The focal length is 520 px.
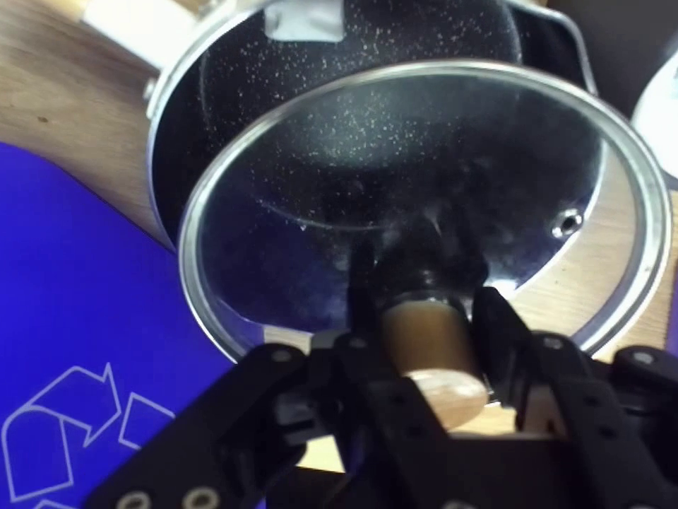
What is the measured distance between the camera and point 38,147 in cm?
26.8

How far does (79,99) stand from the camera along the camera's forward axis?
25.0 centimetres

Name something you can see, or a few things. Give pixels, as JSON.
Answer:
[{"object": "glass lid", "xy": [440, 177]}]

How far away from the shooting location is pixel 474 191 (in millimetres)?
165

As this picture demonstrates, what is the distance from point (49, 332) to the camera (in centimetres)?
20.2

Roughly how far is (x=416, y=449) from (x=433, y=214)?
0.100 m

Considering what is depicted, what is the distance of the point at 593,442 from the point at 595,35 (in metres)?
0.160

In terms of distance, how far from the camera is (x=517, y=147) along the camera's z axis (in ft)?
0.508

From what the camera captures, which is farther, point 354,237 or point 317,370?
point 354,237

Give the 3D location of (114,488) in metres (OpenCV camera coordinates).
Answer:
(-0.035, 0.037, 0.081)

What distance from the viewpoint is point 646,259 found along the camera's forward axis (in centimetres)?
16.8

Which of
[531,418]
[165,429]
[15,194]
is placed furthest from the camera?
[15,194]

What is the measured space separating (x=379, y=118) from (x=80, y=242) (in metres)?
0.161

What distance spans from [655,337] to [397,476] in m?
0.391

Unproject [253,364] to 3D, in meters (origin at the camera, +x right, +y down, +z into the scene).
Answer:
(-0.019, 0.024, 0.115)

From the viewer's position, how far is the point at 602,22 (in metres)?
0.186

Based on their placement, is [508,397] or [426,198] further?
[426,198]

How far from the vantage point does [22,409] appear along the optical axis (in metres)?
0.179
